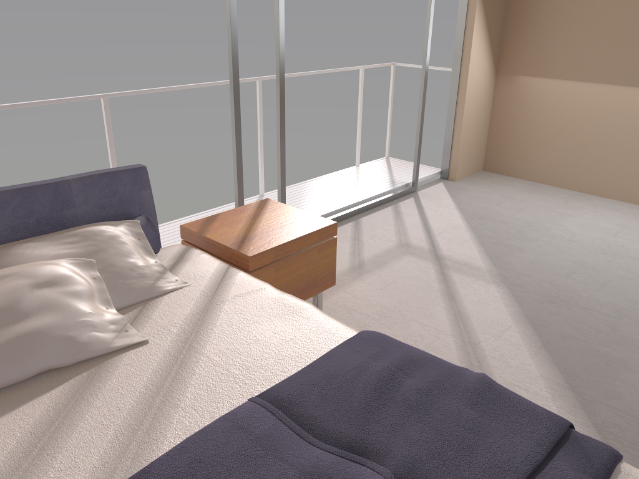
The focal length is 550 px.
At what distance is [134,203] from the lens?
258 cm

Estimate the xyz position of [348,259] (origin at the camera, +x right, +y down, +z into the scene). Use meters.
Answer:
(0.20, 0.14, 3.89)

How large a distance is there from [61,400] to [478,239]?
3326 millimetres

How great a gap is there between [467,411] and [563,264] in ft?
8.70

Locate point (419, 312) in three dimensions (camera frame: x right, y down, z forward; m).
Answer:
(0.58, 0.43, 3.23)

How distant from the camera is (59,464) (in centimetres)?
141

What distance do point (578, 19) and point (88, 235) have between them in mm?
4677

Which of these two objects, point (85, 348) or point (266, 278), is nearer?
point (85, 348)

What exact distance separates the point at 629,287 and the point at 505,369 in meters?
1.40

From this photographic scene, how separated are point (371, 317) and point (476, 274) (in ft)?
3.09

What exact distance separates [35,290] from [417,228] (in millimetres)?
3119

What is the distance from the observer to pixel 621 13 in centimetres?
472

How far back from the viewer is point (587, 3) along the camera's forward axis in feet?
16.0

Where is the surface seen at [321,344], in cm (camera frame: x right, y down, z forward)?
(1, 36, 192)

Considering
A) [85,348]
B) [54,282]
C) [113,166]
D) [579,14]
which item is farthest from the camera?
[579,14]

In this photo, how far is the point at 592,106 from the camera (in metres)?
5.08

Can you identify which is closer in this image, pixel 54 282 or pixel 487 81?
pixel 54 282

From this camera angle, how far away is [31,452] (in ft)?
4.74

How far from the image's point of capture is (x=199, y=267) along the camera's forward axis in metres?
2.44

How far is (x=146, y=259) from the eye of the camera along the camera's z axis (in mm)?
2342

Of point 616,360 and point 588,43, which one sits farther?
point 588,43

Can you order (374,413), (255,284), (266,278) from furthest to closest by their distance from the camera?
1. (266,278)
2. (255,284)
3. (374,413)

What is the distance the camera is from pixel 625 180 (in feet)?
16.6
